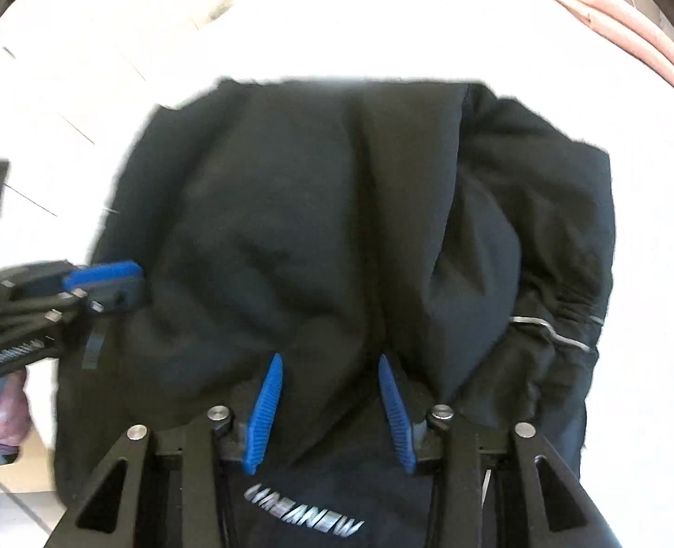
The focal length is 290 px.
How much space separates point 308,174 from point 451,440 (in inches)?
5.83

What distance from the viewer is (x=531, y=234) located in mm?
169

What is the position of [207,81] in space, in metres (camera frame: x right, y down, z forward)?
(-0.252, -0.387, 0.438)

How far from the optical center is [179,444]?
2.56 inches

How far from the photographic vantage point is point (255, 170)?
16.3cm

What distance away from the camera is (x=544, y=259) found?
16.4 centimetres

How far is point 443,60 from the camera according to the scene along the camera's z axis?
1.084 ft

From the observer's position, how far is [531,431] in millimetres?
63

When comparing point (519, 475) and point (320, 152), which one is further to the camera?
point (320, 152)

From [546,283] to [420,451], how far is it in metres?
0.163

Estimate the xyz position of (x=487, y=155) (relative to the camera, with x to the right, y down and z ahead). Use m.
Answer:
(0.114, -0.092, 0.187)

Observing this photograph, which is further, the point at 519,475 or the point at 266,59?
the point at 266,59

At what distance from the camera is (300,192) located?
0.523ft

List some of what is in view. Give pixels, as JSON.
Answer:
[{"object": "silver logo", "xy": [304, 520]}, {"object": "jacket", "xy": [334, 209]}]

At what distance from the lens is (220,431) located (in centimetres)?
7.0

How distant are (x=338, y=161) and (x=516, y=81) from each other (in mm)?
370

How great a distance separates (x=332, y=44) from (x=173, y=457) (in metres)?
0.569

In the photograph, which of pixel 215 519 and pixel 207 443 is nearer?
pixel 215 519
